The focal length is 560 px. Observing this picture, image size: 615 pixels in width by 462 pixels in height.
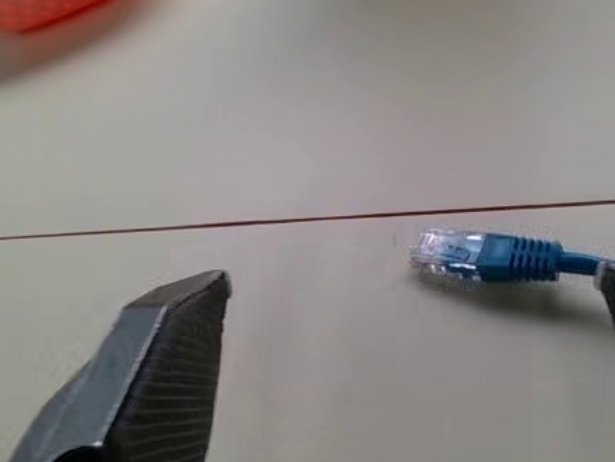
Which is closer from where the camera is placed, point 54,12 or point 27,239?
point 27,239

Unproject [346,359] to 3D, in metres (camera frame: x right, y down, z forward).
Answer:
(0.011, 0.036, 0.156)

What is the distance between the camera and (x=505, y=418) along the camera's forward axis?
0.130 m

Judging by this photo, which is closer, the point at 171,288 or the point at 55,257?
the point at 171,288

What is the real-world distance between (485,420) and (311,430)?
0.149 ft

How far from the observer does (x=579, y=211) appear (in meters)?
0.158

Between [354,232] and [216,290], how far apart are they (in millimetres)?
96

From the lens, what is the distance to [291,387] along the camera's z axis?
15.5cm

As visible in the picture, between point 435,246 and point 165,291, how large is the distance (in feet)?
0.317

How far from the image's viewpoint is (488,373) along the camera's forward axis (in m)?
0.139

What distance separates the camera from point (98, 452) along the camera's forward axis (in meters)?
0.057

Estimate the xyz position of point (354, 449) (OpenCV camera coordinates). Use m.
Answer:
(0.012, 0.056, 0.138)

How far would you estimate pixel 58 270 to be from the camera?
22.8 centimetres

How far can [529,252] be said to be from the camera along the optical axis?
0.463 feet

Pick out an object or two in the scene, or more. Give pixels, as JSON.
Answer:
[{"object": "cable", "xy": [505, 257]}]

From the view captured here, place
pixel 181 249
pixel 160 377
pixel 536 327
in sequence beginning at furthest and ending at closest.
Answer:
pixel 181 249
pixel 536 327
pixel 160 377

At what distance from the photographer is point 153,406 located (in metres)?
0.065

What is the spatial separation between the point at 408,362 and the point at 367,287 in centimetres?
2.8
